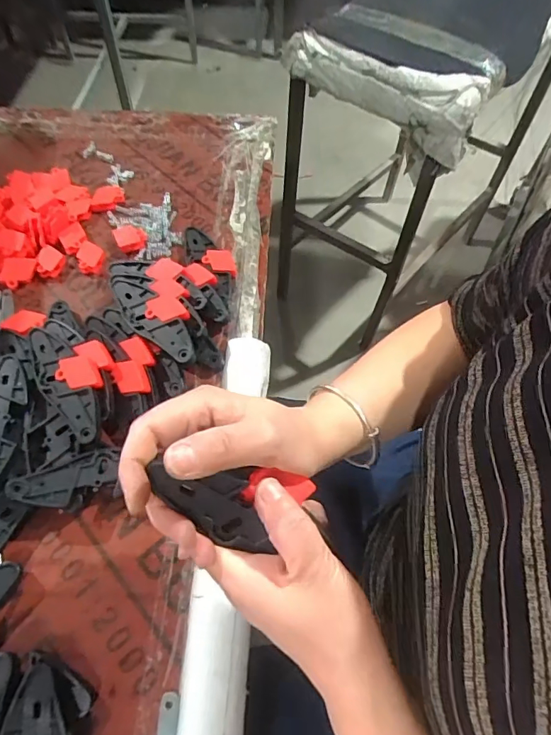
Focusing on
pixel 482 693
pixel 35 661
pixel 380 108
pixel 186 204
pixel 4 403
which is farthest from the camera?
pixel 380 108

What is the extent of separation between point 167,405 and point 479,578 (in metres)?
0.174

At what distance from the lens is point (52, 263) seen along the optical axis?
1.756ft

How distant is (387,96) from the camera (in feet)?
2.572

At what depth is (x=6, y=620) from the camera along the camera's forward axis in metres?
0.340

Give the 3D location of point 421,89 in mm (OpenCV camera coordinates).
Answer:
(237, -451, 772)

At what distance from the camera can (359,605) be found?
0.776 feet

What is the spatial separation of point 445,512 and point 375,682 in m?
0.089

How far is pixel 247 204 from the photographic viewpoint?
59.1 cm

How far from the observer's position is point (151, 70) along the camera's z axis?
205.5 centimetres

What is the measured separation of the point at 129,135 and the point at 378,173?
1004 mm

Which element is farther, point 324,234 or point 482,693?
point 324,234

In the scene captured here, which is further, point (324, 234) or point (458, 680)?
point (324, 234)

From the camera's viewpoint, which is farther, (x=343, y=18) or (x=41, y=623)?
(x=343, y=18)

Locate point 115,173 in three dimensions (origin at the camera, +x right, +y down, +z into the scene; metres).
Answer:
(-0.211, -0.255, 0.612)

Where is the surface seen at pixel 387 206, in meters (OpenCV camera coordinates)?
(0.386, -0.560, 1.647)

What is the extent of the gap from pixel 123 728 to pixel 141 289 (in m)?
0.361

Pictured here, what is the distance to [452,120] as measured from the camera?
30.43 inches

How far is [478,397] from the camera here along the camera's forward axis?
24.7 centimetres

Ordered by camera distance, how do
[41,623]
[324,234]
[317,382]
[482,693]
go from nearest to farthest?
[482,693] → [41,623] → [324,234] → [317,382]

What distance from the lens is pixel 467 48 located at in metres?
0.800

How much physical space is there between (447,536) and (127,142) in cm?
65.4

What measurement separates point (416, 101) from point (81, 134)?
1.737 ft
